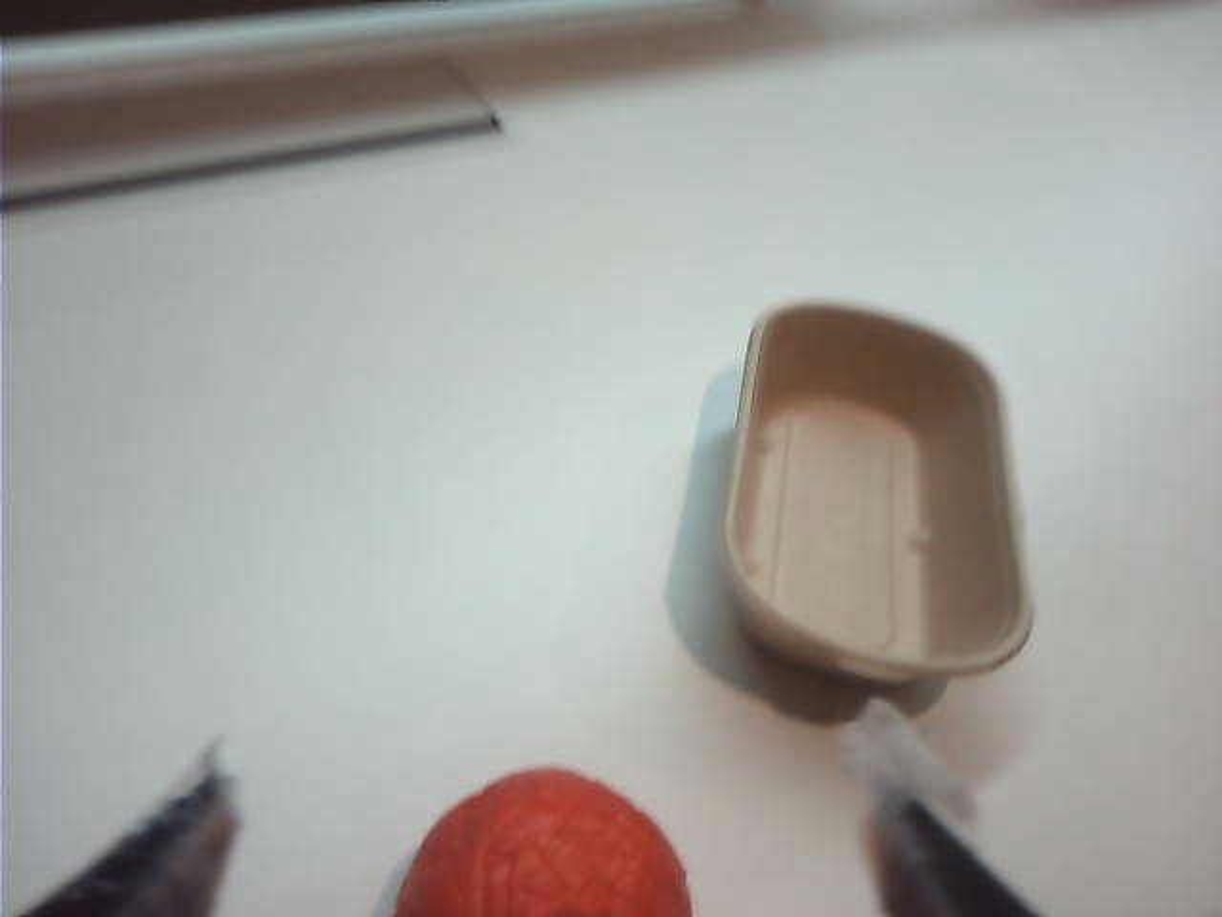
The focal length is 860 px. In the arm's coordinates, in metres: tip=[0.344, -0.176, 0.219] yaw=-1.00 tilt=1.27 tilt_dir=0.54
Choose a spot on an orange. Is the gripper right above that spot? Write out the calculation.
Orange: at (545, 845)
Where the gripper would land: below the image
Gap right in the image ≈ 0.003 m
Gap up in the image ≈ 0.038 m
Image right, in the arm's axes = (cos(yaw), sin(yaw)) = (cos(-1.00), sin(-1.00)) = (0.540, -0.841)
Image up, in the arm's axes = (-sin(yaw), cos(yaw)) = (0.841, 0.540)
Move = gap right * image right + gap up * image up = 0.003 * (0.540, -0.841) + 0.038 * (0.841, 0.540) = (0.034, 0.018) m
Goal = tip + move = (0.344, -0.176) + (0.034, 0.018) = (0.378, -0.158) m
Distance to move = sqrt(0.034^2 + 0.018^2) = 0.038 m
Lined up (within 0.02 m)? 0.038 >= 0.02, so no
